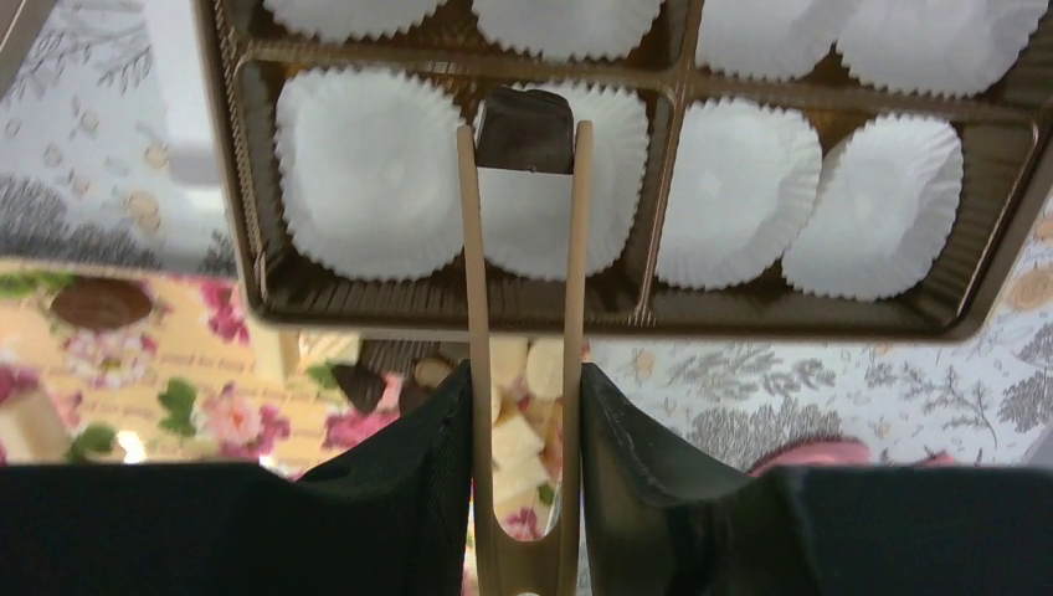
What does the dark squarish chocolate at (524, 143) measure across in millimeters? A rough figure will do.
Roughly 24 millimeters

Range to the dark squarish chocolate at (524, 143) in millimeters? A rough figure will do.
Roughly 144 millimeters

